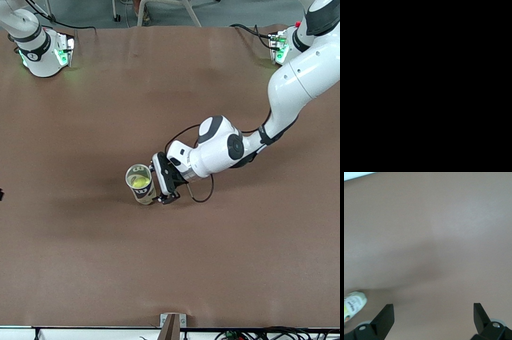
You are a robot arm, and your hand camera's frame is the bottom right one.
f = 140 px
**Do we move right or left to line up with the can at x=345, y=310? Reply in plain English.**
The answer is left.

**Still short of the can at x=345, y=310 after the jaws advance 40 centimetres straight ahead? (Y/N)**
N

